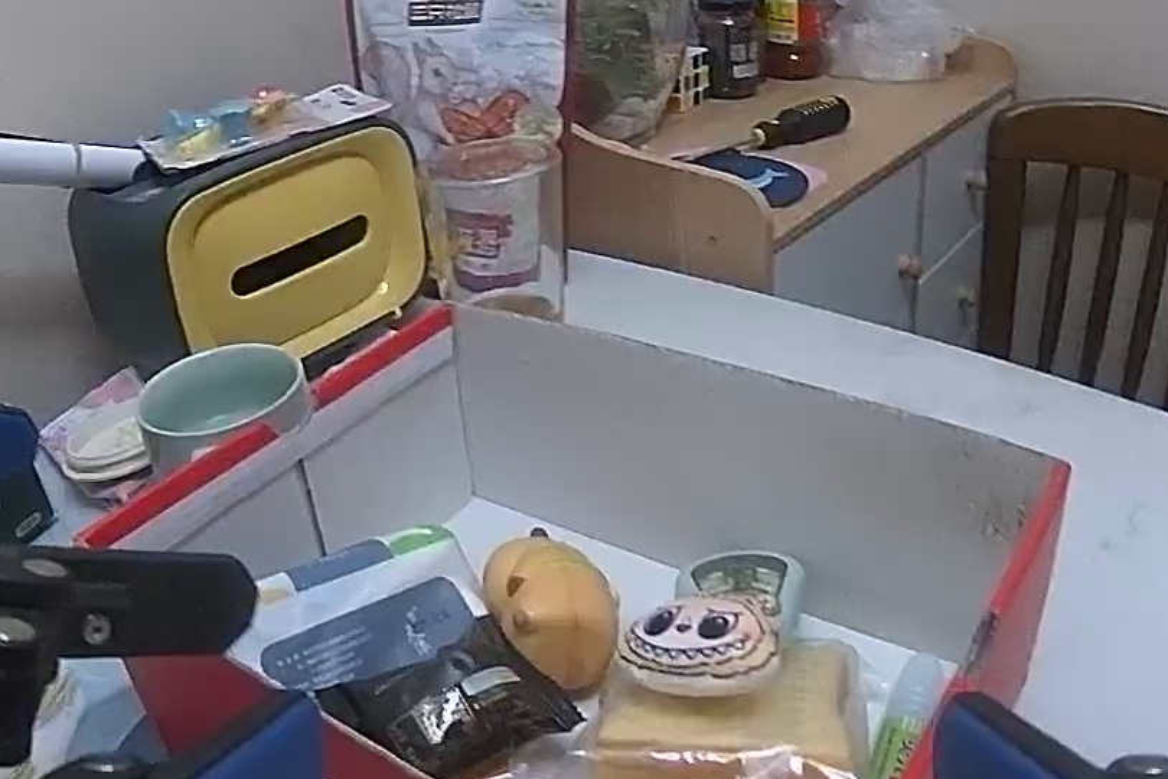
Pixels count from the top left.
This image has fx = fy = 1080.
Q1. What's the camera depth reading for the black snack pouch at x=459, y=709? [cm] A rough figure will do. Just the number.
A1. 36

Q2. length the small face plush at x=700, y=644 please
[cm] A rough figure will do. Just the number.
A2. 5

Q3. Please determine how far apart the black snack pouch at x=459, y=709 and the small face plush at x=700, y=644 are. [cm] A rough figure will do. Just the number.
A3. 9

